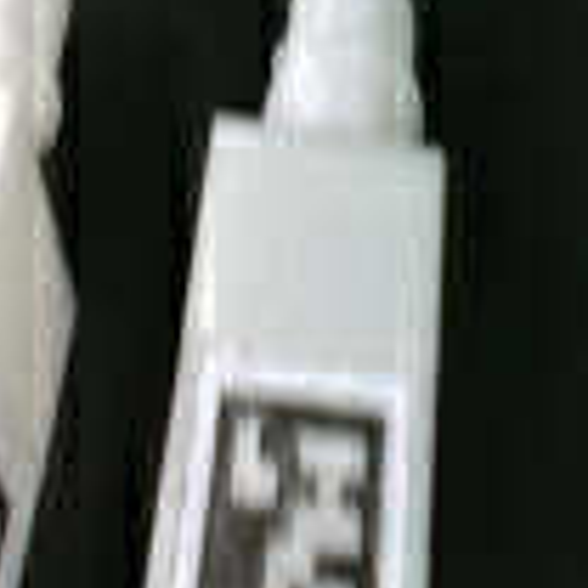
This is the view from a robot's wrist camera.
Is pixel (325, 455) nearer the camera than pixel (539, 426), or is it the reverse? Tell me briefly.

In the comparison between pixel (325, 455) and pixel (539, 426), the closer to the camera is pixel (325, 455).

Is pixel (506, 579) nearer the camera than pixel (562, 155), or is it the reverse? Tell me briefly.

In the comparison between pixel (506, 579) and pixel (562, 155), the closer to the camera is pixel (506, 579).

Is pixel (466, 579) nearer the camera than pixel (404, 370), or is it the reverse? Tell me briefly.

In the comparison between pixel (466, 579) and pixel (404, 370), the closer to the camera is pixel (404, 370).

